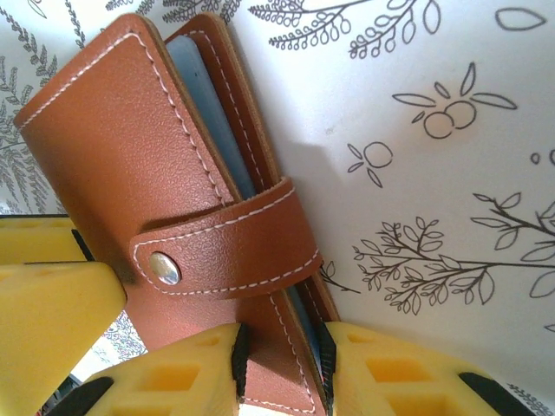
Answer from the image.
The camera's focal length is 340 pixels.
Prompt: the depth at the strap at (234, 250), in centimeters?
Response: 7.3 cm

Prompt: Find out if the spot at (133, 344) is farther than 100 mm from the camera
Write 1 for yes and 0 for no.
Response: 1

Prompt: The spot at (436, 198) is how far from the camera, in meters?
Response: 0.067 m

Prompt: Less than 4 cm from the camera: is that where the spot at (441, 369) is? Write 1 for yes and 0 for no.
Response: 0

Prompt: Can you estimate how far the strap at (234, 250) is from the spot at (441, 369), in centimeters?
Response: 4.7 cm

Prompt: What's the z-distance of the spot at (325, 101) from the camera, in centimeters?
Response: 7.2 cm

